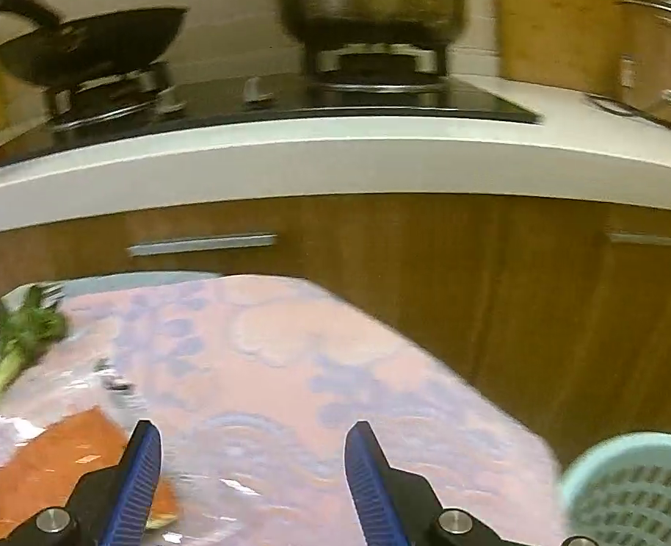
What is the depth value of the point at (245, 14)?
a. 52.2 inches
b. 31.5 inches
b
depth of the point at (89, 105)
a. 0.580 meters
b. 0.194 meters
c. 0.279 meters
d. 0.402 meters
a
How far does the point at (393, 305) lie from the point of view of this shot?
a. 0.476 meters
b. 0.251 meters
a
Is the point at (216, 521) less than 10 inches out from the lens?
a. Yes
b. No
a
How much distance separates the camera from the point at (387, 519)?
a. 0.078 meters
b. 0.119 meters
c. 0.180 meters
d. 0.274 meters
a
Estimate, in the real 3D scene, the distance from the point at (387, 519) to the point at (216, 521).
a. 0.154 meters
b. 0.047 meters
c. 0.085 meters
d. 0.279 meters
a
